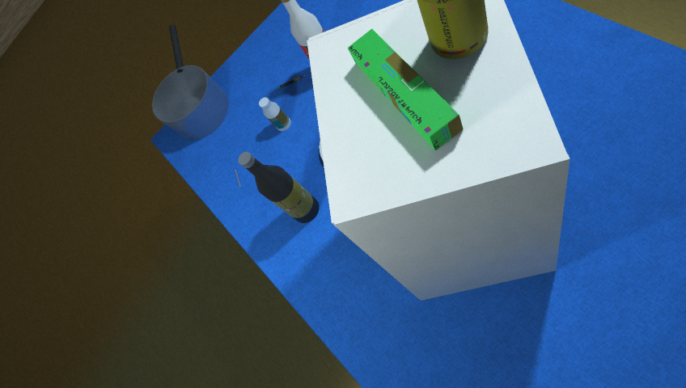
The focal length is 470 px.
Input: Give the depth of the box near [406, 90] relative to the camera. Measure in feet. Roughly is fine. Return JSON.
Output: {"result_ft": 2}
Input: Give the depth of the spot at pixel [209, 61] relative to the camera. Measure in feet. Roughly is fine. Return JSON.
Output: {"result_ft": 8}
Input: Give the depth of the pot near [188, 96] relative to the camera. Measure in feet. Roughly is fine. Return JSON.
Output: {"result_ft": 5}
